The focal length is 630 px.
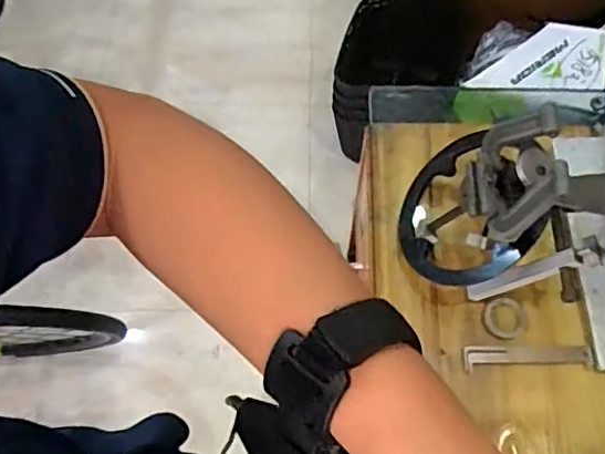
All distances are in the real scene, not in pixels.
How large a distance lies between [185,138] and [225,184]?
0.031 m

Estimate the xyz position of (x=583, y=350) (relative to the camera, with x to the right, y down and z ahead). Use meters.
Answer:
(0.297, 0.130, 0.660)

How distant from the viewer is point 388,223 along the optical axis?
75.0cm

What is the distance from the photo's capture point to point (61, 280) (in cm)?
154.3

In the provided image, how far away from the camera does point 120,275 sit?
4.980 ft

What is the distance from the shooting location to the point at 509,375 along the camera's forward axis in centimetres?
66.6

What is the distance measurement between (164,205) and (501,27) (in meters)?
1.243

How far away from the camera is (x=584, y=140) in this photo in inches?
30.49

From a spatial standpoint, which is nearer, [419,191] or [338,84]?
[419,191]

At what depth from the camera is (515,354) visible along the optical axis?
66.9cm

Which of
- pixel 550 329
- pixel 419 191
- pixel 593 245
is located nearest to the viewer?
pixel 593 245

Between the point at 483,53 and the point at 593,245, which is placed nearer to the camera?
the point at 593,245

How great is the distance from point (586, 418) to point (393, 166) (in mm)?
356

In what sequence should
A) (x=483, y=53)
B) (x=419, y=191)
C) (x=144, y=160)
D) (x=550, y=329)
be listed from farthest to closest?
1. (x=483, y=53)
2. (x=419, y=191)
3. (x=550, y=329)
4. (x=144, y=160)

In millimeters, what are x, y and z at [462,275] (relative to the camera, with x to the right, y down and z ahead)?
(167, 50, 654)

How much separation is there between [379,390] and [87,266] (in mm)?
1404

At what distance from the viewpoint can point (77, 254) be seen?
150.8 cm

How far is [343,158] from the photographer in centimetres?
174.7

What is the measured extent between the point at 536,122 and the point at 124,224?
0.413m

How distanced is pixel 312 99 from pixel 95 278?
32.49 inches

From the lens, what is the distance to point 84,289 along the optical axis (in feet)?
5.054

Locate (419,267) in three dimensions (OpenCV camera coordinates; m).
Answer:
(0.128, 0.044, 0.684)
